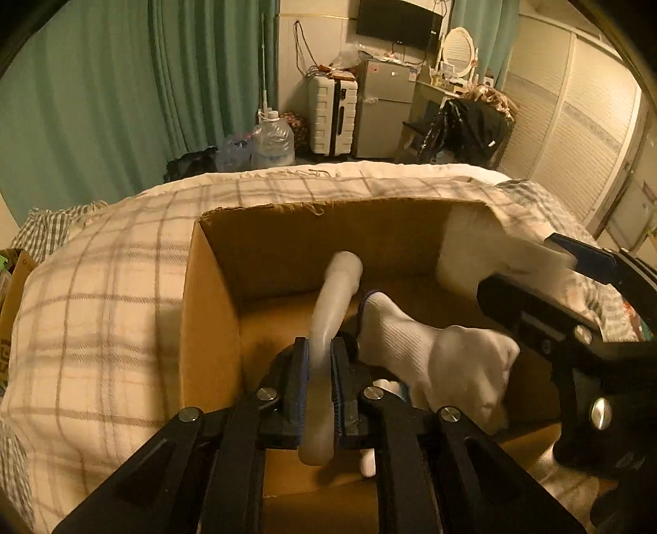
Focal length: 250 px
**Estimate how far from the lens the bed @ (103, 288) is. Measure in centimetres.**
About 15.8 centimetres.

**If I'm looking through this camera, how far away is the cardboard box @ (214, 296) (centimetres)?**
The camera is 14.7 centimetres from the cardboard box @ (214, 296).

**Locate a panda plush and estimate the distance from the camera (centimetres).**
No panda plush in view, so I can't say.

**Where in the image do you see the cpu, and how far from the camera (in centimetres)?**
I can't see the cpu here.

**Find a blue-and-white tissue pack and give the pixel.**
I don't see the blue-and-white tissue pack anywhere in the frame.

